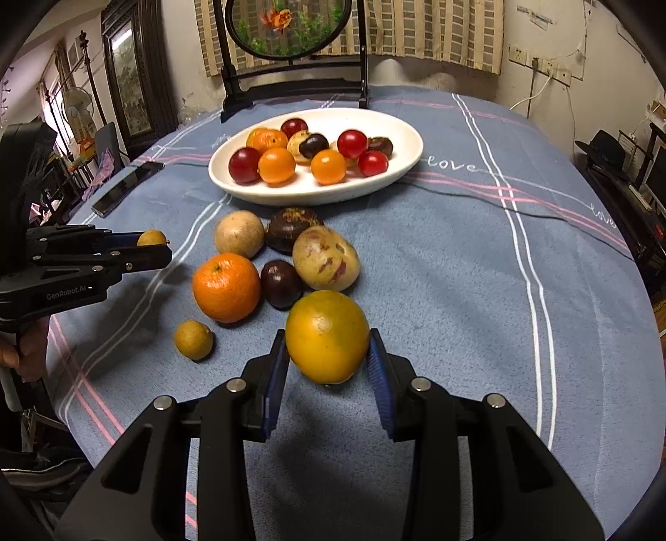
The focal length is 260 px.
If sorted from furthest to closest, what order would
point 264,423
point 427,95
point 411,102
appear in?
point 427,95
point 411,102
point 264,423

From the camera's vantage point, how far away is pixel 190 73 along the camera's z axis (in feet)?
3.44

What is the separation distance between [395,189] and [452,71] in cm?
106.1

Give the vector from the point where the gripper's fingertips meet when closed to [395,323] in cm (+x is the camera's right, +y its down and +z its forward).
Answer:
(4.0, -0.4, 2.5)

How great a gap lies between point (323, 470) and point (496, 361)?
117 mm

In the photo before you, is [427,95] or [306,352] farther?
[427,95]

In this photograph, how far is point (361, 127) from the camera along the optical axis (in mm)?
337

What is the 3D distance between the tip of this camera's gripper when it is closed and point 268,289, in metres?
0.06

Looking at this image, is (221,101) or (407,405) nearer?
(407,405)

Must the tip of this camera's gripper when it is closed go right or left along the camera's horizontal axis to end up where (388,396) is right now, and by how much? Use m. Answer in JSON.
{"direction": "right", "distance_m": 0.018}

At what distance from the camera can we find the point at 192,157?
0.37m

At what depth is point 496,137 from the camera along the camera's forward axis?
321mm

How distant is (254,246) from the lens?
194 mm

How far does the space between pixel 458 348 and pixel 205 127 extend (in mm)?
641

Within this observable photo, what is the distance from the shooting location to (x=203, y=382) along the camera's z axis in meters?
0.14

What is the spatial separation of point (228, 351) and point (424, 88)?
75.1 cm

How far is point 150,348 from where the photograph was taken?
0.497 ft

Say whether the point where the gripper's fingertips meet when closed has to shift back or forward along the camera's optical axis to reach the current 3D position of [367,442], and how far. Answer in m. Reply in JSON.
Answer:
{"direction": "back", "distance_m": 0.020}

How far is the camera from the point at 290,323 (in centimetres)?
10.8

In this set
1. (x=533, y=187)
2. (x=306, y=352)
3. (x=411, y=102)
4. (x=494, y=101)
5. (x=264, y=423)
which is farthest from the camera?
(x=494, y=101)

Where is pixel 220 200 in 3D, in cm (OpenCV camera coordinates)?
(-12.6, -8.2, 26.9)

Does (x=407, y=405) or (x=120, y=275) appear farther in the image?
(x=120, y=275)

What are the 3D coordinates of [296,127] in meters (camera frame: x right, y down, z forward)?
(-0.045, -0.195, 0.306)

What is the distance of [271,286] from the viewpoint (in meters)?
0.16

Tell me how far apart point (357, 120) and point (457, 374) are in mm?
362

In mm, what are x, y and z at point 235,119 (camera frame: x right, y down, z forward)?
(-221, -357, 495)

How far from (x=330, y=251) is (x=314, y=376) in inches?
2.99
